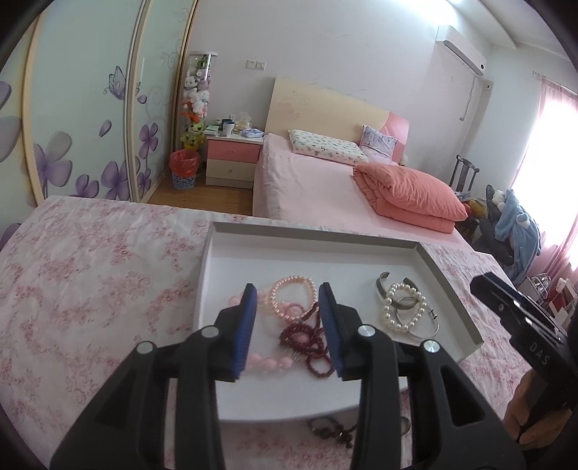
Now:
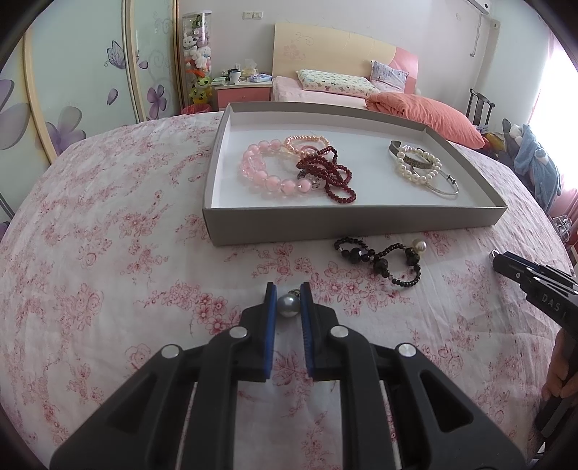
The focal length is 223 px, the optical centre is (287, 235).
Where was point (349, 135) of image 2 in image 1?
[337, 267]
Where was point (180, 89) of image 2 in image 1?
[174, 130]
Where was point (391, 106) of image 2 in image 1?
[378, 179]
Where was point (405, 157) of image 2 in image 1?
[392, 302]
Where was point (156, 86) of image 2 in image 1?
[150, 124]
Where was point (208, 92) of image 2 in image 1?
[199, 139]
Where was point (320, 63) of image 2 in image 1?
[313, 124]
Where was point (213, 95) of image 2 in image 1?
[204, 144]
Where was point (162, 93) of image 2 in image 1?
[155, 132]
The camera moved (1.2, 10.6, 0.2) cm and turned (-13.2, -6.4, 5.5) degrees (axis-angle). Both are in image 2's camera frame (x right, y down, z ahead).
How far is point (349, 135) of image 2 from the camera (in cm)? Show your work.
In image 1: (337, 267)
Lens distortion: too large to triangulate
Depth by eye ≈ 27.5 cm
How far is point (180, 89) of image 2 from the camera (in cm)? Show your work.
In image 1: (174, 130)
Lens distortion: too large to triangulate
Depth by eye ≈ 158.9 cm
